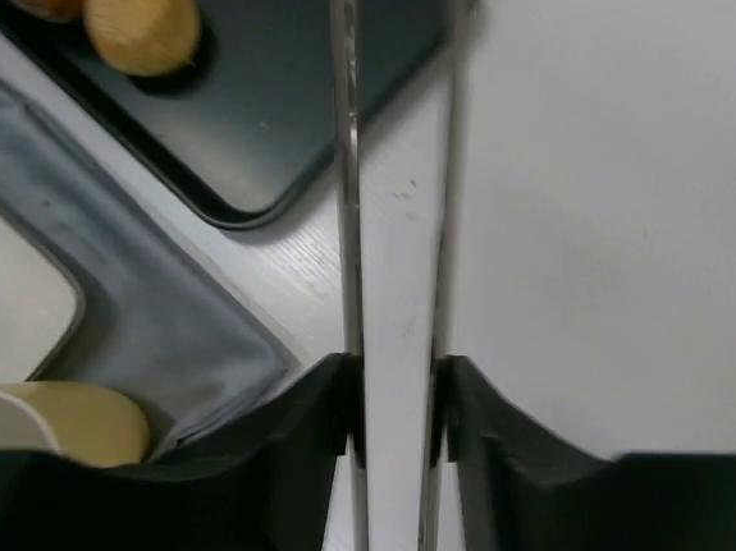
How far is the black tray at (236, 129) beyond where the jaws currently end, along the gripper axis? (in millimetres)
218 mm

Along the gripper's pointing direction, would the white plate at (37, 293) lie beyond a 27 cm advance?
no

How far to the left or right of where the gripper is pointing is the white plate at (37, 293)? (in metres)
left 0.223 m

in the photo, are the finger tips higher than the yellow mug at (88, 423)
yes

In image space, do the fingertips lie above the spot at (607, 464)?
yes

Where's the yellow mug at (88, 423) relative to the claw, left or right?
left

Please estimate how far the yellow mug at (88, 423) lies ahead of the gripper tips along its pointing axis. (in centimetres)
2.9 cm

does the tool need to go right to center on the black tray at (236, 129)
no

